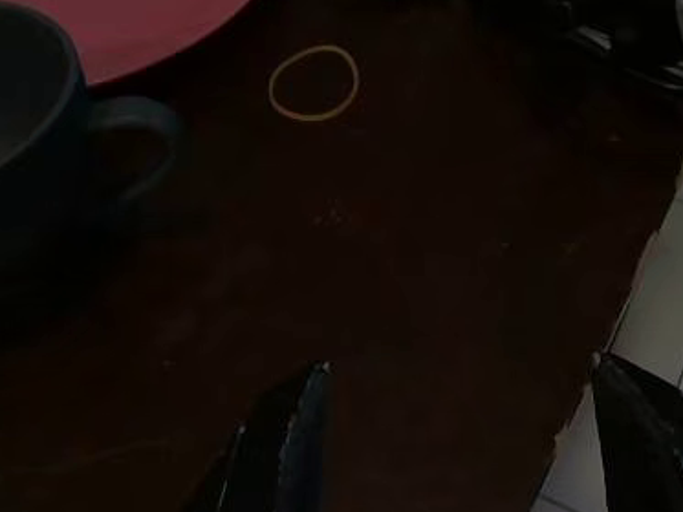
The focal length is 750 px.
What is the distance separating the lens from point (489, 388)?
0.817 ft

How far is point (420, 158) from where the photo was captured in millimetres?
315

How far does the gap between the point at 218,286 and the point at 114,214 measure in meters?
0.05

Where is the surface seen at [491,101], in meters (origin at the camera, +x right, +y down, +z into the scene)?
(0.067, -0.069, 0.332)

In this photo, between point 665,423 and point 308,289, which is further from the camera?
point 308,289

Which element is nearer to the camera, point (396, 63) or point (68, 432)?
point (68, 432)

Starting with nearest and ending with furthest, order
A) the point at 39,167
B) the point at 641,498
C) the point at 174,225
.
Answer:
1. the point at 641,498
2. the point at 39,167
3. the point at 174,225

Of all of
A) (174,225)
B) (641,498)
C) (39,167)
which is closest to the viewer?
(641,498)

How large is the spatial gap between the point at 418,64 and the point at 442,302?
0.13 m

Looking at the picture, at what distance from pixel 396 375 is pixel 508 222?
81mm

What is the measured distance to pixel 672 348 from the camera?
94.6 centimetres

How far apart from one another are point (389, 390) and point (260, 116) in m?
0.15

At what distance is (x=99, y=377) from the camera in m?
0.26

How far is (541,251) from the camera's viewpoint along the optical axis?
0.28 m

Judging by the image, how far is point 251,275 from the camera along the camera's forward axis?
0.28 meters

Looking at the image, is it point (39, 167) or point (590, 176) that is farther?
point (590, 176)

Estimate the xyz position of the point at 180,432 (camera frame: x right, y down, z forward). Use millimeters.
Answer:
(-52, 58, 246)

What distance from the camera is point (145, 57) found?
0.35m

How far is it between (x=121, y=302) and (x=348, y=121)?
0.409 ft

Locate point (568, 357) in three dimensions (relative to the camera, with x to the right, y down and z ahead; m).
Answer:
(0.079, 0.035, 0.254)

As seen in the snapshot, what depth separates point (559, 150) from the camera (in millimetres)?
309

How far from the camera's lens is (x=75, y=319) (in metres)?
0.28

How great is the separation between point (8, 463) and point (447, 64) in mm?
244
